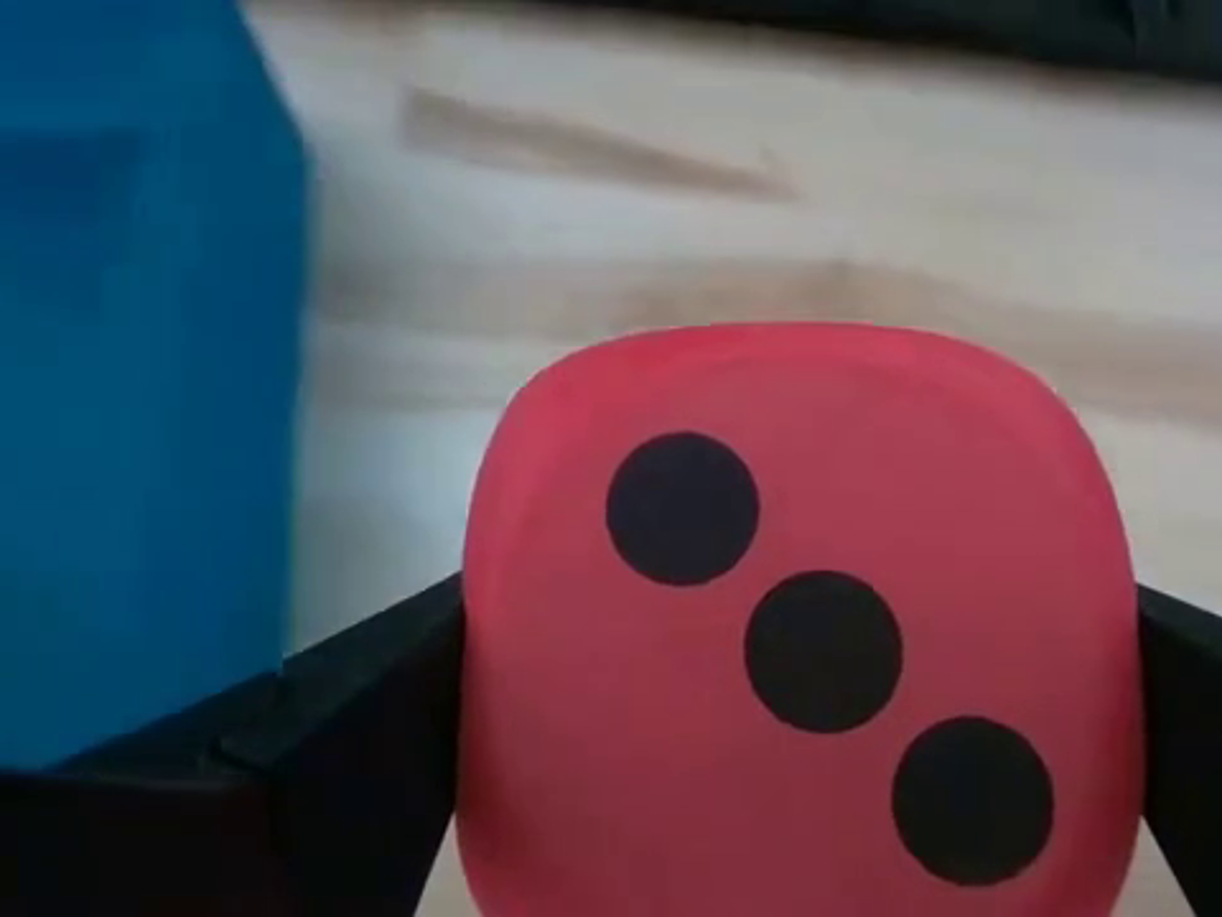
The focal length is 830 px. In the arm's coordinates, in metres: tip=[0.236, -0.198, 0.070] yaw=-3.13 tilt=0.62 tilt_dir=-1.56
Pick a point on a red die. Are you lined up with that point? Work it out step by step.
Red die: pixel (803, 625)
Spot straight below the gripper: (791, 602)
Error right in the image: about -0.001 m
Error up in the image: about -0.005 m
Image right, in the arm's axes = (cos(yaw), sin(yaw)) = (cos(-3.13), sin(-3.13)) = (-1.000, -0.012)
Image up, in the arm's axes = (-sin(yaw), cos(yaw)) = (0.012, -1.000)
Move = error right * image right + error up * image up = -0.001 * (-1.000, -0.012) + (-0.005) * (0.012, -1.000) = (0.001, 0.005) m
New position = tip + move = (0.236, -0.198) + (0.001, 0.005) = (0.237, -0.193) m
Distance to move = sqrt(0.001^2 + 0.005^2) = 0.005 m
Lined up (within 0.02 m)? 0.005 < 0.02, so yes
